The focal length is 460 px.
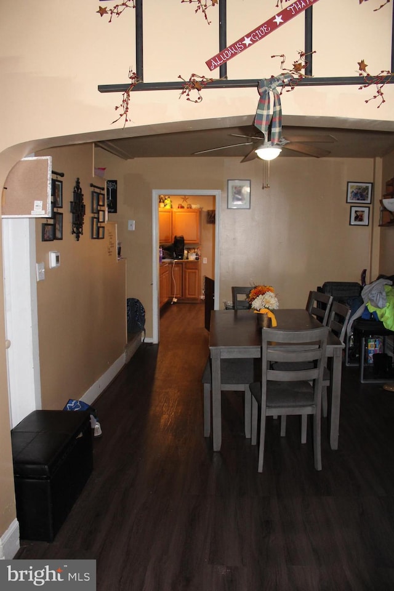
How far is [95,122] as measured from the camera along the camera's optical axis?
2.02 metres

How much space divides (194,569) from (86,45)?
8.05 feet

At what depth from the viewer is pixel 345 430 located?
3.67 m

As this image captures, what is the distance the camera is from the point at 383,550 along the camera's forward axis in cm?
228

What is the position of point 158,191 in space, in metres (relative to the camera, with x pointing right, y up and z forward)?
(-0.54, 1.45, 6.36)

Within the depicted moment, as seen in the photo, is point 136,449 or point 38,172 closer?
point 38,172

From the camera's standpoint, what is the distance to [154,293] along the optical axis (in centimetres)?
654

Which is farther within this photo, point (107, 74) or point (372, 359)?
point (372, 359)

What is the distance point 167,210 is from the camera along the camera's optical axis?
9711 mm

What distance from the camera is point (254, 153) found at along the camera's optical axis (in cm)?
407

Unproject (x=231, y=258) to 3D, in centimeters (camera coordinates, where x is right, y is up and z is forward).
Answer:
(48, 53, 646)

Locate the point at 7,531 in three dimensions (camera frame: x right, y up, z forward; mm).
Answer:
(-912, -1138, 2203)

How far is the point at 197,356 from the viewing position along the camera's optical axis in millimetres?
5871

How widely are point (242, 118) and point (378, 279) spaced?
12.1 ft

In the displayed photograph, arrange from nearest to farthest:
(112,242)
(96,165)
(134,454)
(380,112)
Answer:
1. (380,112)
2. (134,454)
3. (112,242)
4. (96,165)

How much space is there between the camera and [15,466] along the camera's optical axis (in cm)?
231

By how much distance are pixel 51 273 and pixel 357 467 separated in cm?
251

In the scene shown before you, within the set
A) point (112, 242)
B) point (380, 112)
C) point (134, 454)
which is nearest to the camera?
point (380, 112)

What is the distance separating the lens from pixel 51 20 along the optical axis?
2.02 metres

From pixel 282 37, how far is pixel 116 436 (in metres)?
2.91

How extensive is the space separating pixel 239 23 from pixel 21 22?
0.96 meters

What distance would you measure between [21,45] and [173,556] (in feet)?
8.19
